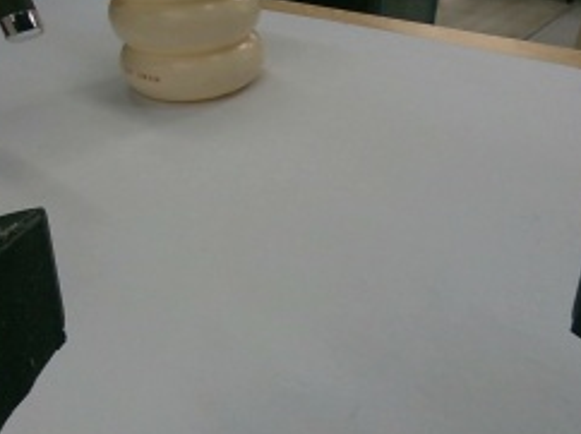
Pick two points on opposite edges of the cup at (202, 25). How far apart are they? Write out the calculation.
Actual span ≈ 9.1 cm
Opposite edges: (114, 25), (255, 25)
Span in the image = 255 − 114 = 141 px
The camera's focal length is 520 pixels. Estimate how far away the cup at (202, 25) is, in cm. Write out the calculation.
Depth = focal length × actual span ÷ span in the image = 520 × 9.1 ÷ 141 = 33.6 cm
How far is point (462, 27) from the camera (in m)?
2.669
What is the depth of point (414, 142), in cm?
30.1
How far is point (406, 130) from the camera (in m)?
0.312
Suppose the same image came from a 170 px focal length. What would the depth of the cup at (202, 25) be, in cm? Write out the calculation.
Depth = focal length × actual span ÷ span in the image = 170 × 9.1 ÷ 141 = 11.0 cm
